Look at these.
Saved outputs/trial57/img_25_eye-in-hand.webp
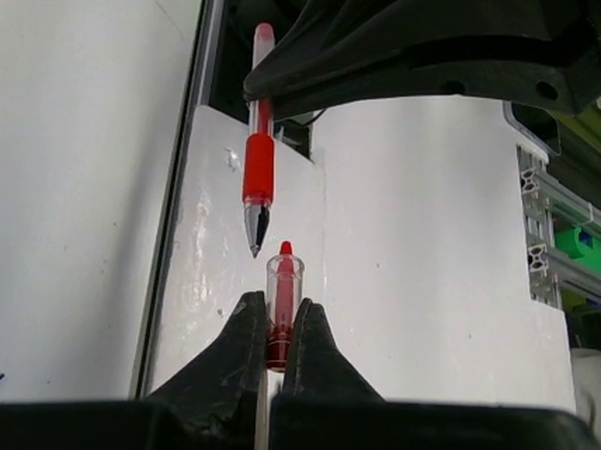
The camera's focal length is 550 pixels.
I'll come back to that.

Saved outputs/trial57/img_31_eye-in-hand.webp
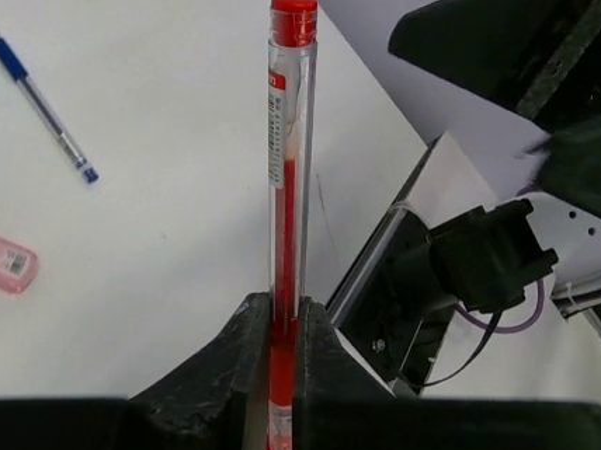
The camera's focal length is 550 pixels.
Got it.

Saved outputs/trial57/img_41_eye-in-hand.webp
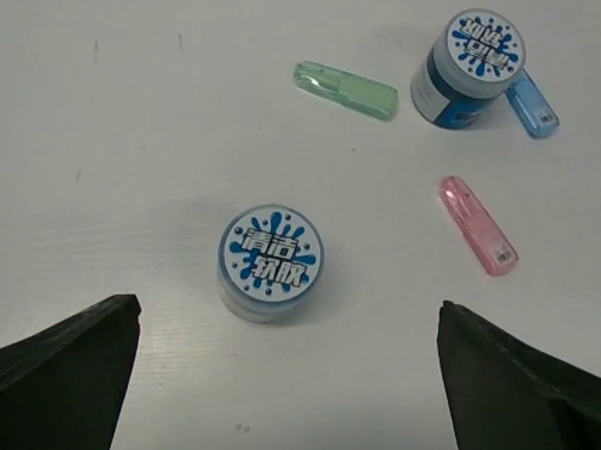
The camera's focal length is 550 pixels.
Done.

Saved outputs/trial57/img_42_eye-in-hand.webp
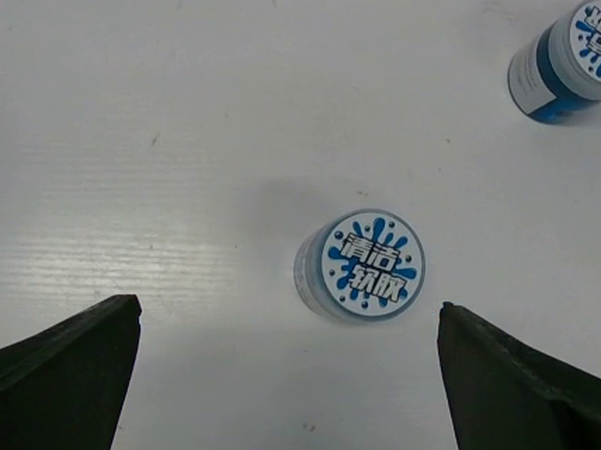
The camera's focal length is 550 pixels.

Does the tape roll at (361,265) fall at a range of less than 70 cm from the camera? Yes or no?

yes

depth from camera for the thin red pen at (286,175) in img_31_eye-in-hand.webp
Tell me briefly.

I'd say 11.7 cm.

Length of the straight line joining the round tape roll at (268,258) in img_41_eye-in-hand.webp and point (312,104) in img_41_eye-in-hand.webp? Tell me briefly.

roughly 16.5 cm

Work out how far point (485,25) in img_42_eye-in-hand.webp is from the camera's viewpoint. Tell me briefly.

42.0 cm from the camera.

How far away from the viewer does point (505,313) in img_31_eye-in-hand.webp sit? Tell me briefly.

That's 67.8 cm.

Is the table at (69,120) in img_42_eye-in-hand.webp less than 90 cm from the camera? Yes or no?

yes

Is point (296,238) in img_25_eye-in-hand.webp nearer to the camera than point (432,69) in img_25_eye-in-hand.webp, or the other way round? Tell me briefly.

Point (432,69) in img_25_eye-in-hand.webp is the nearer one.

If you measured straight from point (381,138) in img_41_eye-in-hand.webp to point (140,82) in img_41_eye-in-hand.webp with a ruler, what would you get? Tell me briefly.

They're about 19.2 cm apart.

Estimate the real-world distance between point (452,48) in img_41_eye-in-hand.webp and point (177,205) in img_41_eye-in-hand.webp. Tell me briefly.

They're about 22.6 cm apart.

